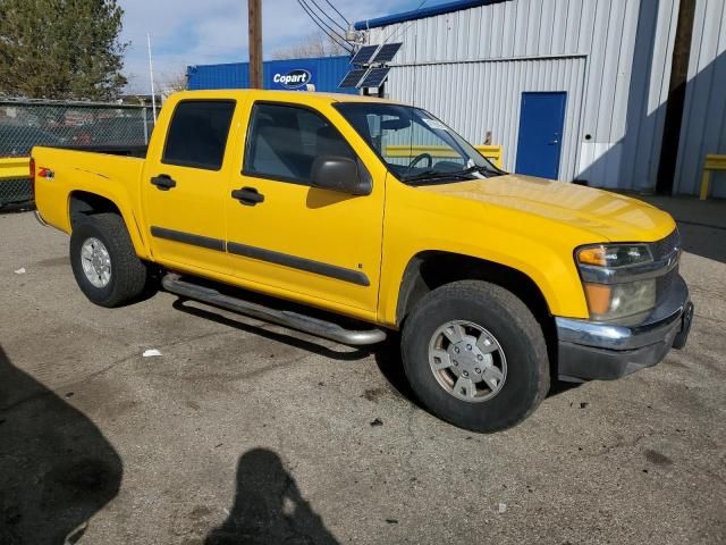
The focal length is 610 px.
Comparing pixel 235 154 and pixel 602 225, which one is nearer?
pixel 602 225

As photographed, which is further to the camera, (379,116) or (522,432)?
(379,116)

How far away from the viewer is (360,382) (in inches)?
160

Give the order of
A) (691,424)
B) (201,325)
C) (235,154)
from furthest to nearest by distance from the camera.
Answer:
(201,325)
(235,154)
(691,424)

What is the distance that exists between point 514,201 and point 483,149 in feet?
26.7

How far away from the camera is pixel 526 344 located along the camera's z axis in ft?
10.2

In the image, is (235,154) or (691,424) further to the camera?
(235,154)

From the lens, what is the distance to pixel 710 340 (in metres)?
4.91

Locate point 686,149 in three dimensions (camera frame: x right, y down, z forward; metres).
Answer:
(6.69, -2.54, 12.57)

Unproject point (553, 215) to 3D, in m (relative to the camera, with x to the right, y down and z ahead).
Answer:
(1.00, -0.30, 3.21)

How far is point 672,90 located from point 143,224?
1138cm

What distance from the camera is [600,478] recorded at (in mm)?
3033

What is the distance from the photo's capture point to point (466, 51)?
15.1m

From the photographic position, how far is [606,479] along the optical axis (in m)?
3.02

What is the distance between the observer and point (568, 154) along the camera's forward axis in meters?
14.0

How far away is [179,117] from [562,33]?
11.3 metres

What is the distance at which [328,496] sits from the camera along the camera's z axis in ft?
9.34

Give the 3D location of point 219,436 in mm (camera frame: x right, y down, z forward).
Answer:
(-786, 898, 3332)

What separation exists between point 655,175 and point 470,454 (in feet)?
38.3

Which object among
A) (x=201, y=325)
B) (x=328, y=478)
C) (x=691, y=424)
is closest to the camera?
(x=328, y=478)

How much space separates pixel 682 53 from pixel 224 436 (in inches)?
486

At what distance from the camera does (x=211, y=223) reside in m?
4.38

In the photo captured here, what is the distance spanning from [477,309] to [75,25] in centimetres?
3149
